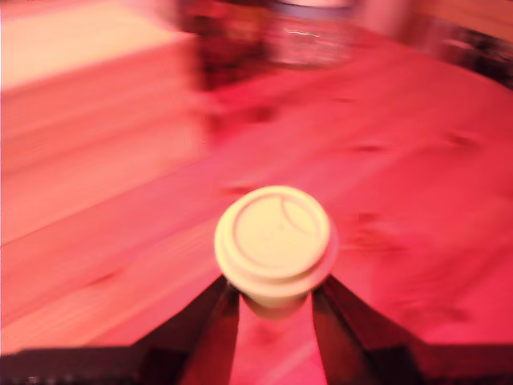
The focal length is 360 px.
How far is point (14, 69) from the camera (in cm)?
27.8
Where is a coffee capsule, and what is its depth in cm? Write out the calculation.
Location: (275, 237)
Edge pixels: (240, 197), (310, 290)
Apparent size = sqrt((310 - 240)^2 + (290 - 197)^2) = 116 px
Real size ≈ 3.5 cm
Depth = focal length * real size / apparent size = 360 * 3.5 / 116 = 10.9 cm
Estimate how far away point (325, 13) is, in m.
0.526
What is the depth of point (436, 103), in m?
0.488
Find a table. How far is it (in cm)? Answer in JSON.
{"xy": [416, 176], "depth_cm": 38.8}
